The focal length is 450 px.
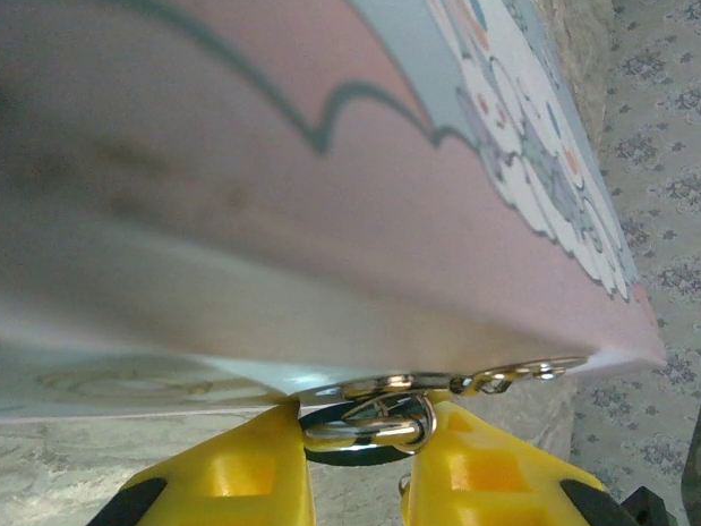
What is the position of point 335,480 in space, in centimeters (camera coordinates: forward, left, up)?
(6.2, 0.2, -3.1)

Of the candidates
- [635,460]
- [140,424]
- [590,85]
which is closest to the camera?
[140,424]

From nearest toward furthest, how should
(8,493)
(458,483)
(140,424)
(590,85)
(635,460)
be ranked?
(458,483) → (8,493) → (140,424) → (590,85) → (635,460)

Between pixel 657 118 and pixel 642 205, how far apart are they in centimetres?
11.9

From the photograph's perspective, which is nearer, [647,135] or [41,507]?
[41,507]

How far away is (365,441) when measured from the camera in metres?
0.07

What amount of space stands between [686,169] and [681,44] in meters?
0.17

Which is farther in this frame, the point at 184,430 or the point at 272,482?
the point at 184,430

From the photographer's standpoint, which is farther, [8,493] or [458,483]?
[8,493]

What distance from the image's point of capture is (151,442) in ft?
0.45

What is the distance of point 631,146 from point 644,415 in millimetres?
364

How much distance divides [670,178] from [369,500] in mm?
590

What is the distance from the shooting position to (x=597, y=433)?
610 mm

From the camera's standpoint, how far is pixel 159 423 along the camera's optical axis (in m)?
0.14

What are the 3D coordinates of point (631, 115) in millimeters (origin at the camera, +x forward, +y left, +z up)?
(610, -391, 206)

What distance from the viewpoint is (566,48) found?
16.68 inches

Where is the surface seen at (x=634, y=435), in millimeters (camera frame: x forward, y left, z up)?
(583, -380, -231)

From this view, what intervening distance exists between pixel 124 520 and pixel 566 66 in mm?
497

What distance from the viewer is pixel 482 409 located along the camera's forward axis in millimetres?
335

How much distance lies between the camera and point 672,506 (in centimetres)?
55.4

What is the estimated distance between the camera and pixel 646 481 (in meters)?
0.57

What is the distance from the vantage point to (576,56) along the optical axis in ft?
1.49

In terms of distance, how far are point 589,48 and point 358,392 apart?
555mm
